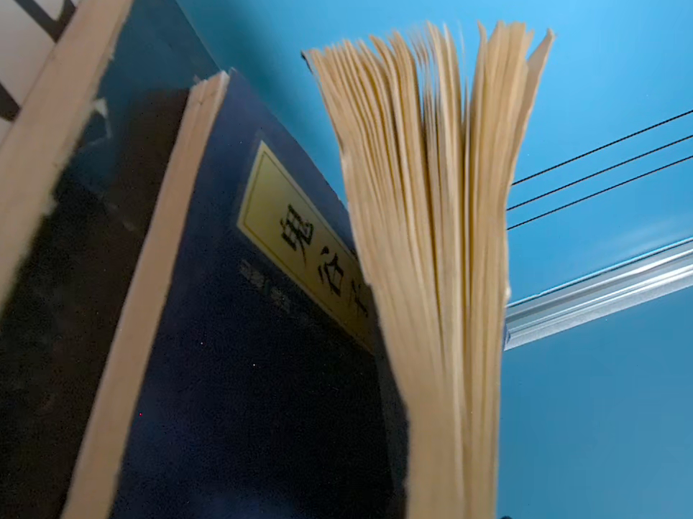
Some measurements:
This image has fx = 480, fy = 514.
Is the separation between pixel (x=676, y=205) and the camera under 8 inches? no
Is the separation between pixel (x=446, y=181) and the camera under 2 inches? no
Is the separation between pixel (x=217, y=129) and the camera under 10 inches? yes
